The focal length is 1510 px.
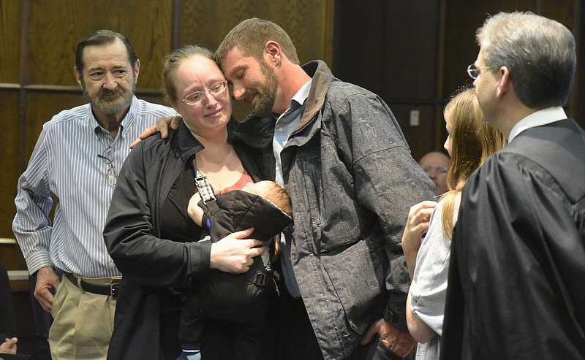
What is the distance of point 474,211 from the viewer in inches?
113

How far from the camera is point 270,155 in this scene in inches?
188

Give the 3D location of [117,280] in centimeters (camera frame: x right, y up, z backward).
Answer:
(-63, -36, -545)

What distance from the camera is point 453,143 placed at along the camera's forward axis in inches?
138

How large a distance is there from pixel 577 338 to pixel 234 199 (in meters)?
1.74

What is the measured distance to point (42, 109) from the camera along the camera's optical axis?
7988 millimetres

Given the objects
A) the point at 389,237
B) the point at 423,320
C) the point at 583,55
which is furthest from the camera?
the point at 583,55

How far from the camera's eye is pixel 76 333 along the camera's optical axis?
545cm

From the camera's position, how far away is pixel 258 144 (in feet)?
15.8

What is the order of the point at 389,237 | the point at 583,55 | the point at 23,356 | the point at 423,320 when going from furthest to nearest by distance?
1. the point at 583,55
2. the point at 23,356
3. the point at 389,237
4. the point at 423,320

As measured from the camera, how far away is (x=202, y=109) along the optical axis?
461 cm

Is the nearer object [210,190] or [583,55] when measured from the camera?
[210,190]

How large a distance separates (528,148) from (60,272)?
3396 millimetres

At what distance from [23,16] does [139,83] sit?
765 millimetres

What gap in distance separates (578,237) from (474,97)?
31.9 inches

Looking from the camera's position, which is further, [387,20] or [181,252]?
[387,20]

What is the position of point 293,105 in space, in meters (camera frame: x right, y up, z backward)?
(0.00, 0.23, -4.65)

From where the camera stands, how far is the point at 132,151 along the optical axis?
474 cm

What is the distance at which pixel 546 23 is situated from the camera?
2898mm

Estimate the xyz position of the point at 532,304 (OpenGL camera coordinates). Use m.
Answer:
(0.43, -0.22, -2.71)

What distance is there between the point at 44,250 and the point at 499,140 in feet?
9.64

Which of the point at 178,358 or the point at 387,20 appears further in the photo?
the point at 387,20

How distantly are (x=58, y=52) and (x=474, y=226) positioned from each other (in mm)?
5333
